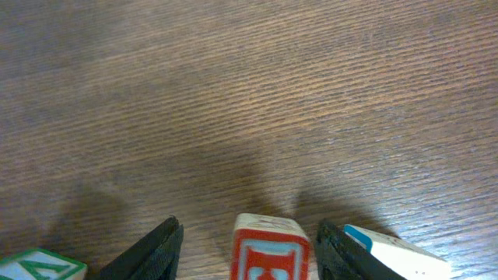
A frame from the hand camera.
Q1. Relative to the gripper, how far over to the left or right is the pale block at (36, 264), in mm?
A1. left by 96 mm

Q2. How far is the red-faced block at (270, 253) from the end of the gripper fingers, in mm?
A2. approx. 12 mm

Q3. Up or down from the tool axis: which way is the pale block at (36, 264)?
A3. down

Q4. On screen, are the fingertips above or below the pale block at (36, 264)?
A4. above

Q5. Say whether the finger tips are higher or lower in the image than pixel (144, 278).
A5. higher

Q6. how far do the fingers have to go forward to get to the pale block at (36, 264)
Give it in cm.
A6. approx. 0.8 cm

